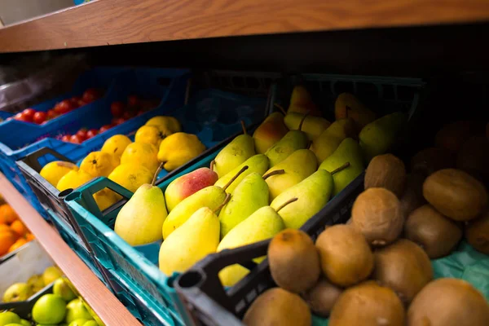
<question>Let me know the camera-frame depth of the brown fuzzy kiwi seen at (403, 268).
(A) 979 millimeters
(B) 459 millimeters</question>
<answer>(B) 459 millimeters</answer>
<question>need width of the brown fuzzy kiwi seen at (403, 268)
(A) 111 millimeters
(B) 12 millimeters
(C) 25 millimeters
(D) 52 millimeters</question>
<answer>(D) 52 millimeters</answer>
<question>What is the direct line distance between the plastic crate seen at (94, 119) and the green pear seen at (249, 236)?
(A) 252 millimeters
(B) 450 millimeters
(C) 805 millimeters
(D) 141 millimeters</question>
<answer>(C) 805 millimeters</answer>
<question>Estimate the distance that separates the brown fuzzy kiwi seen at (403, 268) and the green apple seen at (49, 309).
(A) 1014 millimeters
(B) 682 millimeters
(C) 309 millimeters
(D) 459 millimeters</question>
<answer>(B) 682 millimeters</answer>
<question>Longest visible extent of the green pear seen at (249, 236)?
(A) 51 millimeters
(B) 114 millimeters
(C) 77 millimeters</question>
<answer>(B) 114 millimeters</answer>
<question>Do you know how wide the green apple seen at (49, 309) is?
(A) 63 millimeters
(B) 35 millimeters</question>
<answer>(A) 63 millimeters</answer>
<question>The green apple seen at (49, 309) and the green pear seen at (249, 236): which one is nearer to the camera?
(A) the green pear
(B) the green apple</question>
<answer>(A) the green pear</answer>
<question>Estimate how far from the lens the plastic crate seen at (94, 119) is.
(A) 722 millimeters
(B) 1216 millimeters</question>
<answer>(B) 1216 millimeters</answer>
